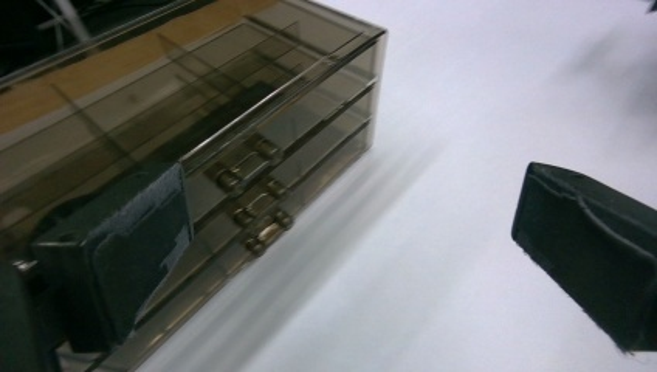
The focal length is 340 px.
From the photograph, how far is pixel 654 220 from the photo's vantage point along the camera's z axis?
2.38 inches

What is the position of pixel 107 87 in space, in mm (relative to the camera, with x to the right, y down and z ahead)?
(-145, -65, 219)

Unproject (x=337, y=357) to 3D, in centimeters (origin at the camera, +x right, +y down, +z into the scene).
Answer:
(0.5, 9.8, 19.1)

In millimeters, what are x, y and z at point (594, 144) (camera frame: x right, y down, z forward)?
(229, -36, 288)

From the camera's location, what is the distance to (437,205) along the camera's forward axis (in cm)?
25.2

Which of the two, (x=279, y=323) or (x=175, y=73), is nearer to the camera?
(x=279, y=323)

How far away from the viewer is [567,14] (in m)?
0.42

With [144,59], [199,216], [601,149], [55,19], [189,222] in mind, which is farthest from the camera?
[55,19]

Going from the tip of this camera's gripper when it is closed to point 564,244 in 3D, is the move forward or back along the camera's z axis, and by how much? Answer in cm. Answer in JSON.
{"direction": "back", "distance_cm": 3.9}

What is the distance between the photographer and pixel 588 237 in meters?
0.07

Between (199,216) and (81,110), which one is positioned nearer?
(199,216)

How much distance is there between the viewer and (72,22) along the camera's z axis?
4.093 ft

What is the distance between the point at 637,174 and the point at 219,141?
0.32 meters

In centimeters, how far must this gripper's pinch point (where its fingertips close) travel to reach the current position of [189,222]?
5.3

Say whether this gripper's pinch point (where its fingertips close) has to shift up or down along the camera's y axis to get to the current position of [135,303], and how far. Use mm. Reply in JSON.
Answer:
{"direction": "down", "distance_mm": 21}

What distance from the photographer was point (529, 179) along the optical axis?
0.08 m

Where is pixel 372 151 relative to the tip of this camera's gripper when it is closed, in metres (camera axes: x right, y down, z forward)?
(0.027, -0.032, 0.173)

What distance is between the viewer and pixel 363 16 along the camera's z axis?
1.368 ft

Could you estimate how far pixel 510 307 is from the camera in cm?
20.7

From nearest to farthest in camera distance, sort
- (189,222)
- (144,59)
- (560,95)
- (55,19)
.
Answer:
(189,222)
(144,59)
(560,95)
(55,19)

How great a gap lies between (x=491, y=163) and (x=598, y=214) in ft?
0.75

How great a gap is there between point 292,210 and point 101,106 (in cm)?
14.4

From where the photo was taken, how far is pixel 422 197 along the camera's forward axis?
0.842 ft

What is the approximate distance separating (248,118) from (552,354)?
0.21 meters

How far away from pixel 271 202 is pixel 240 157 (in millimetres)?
45

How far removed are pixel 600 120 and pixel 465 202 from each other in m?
0.17
